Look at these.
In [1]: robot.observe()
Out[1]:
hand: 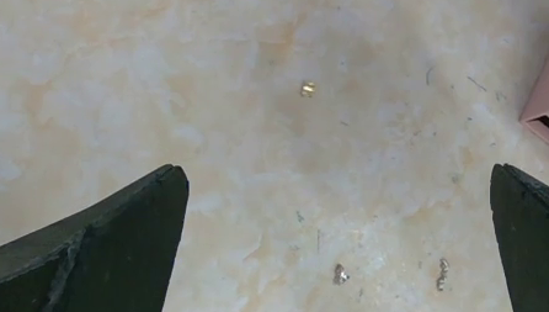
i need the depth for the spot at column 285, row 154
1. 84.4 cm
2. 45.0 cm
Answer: 2
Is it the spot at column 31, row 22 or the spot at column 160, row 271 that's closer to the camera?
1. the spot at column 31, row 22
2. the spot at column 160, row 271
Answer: 2
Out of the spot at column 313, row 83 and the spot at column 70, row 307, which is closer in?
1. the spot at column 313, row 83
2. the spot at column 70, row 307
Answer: 2
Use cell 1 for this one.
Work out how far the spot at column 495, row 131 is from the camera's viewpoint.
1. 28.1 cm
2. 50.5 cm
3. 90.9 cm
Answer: 2
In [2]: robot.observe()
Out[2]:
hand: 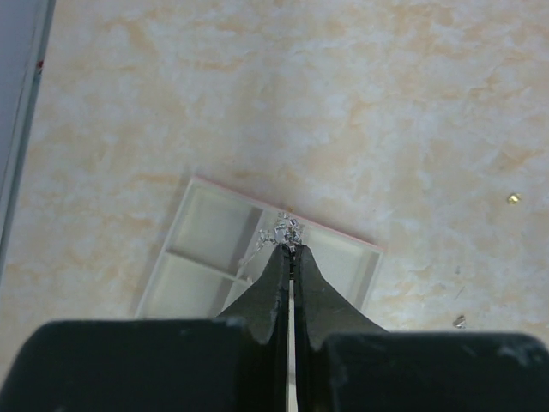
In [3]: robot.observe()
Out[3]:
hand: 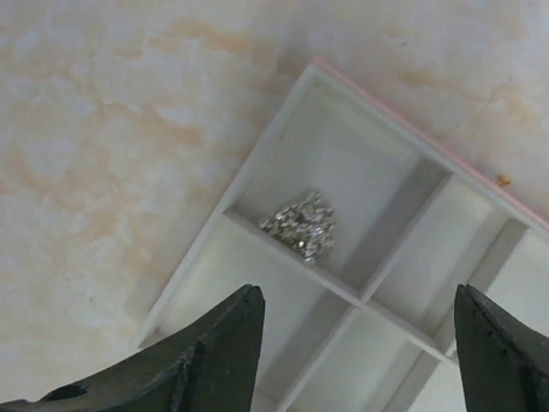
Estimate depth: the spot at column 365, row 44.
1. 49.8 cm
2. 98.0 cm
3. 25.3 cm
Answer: 3
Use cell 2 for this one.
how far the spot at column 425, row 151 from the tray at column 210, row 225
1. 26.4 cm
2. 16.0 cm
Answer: 1
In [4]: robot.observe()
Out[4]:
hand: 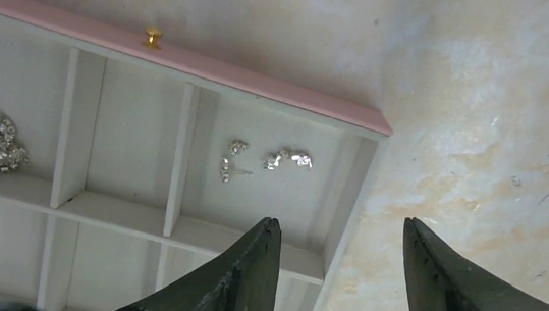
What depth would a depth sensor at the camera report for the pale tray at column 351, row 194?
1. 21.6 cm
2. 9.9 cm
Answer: 1
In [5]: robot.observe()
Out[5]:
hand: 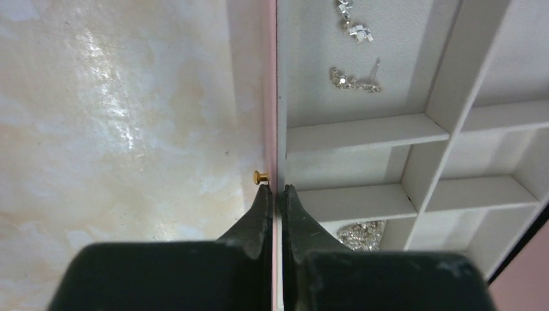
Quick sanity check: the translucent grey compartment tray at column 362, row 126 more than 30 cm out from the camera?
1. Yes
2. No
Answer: 2
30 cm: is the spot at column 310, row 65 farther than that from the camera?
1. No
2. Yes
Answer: 1
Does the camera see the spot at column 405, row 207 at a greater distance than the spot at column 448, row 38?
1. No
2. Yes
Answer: 2
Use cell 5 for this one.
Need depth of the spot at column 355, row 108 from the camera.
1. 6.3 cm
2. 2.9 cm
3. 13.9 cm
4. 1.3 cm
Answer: 3
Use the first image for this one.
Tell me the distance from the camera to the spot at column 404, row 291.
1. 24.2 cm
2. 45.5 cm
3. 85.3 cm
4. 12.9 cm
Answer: 2
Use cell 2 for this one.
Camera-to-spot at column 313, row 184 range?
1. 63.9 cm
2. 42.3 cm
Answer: 2
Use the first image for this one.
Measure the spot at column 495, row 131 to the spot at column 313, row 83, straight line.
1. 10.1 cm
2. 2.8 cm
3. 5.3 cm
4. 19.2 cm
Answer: 4
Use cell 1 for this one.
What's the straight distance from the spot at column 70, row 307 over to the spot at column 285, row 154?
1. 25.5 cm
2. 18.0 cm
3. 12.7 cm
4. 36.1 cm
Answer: 4
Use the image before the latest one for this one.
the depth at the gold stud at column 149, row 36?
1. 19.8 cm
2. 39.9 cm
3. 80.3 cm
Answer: 1
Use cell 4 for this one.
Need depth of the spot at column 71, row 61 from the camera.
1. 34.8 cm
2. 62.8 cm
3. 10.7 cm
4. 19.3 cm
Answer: 4
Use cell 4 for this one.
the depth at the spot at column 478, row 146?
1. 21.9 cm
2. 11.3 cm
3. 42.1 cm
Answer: 1
